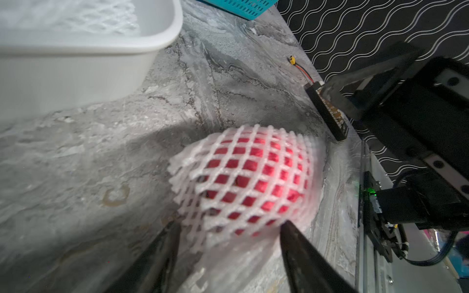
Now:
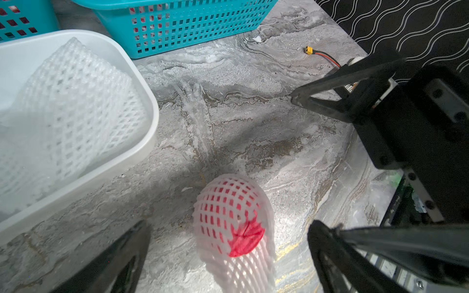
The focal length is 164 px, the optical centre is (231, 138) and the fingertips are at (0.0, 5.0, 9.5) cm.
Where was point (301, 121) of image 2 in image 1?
[294, 118]
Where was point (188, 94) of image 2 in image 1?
[187, 44]
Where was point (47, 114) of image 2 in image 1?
out of view
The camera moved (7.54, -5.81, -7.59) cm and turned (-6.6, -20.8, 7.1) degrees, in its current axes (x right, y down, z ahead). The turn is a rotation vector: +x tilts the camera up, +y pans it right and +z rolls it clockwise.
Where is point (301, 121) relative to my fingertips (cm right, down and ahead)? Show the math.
In image 1: (294, 118)
Lens distortion: small
Without the rotation = (294, 118) rotated by (6.6, 20.8, -7.1) degrees = (375, 76)
Disparity in x = 375 - 301 = 74 px
Pixels from centre = 375 - 231 = 144 px
Depth = (focal length · move right - pixels from centre · move ahead) / disparity = (164 · 7.54 - 144 · (-7.59)) / 74 = (1236.56 - (-1092.96)) / 74 = 2329.52 / 74 = 31.5 cm
Right of the camera ≈ 13.5 cm
Down from the camera ≈ -3.0 cm
From the fingertips = (right, down, depth) - fingertips = (13.5, -3.0, 31.5) - (0.0, 5.0, 9.5) = (13.5, -8.0, 22.0) cm
Between the fingers? no
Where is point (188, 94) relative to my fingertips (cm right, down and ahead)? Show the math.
In image 1: (187, 44)
Lens distortion: small
Without the rotation = (187, 44) rotated by (6.6, 20.8, -7.1) degrees = (234, 25)
Disparity in y = 25 - 94 = -69 px
Pixels from centre = 25 - 138 = -113 px
Depth = (focal length · move down - pixels from centre · move ahead) / disparity = (164 · (-5.81) - (-113) · (-7.59)) / (-69) = (-952.84 - 857.67) / (-69) = -1810.51 / (-69) = 26.2 cm
Right of the camera ≈ -6.9 cm
Down from the camera ≈ -6.6 cm
From the fingertips = (right, down, depth) - fingertips = (-6.9, -6.6, 26.2) - (0.0, 5.0, 9.5) = (-6.9, -11.6, 16.7) cm
Between the fingers? no
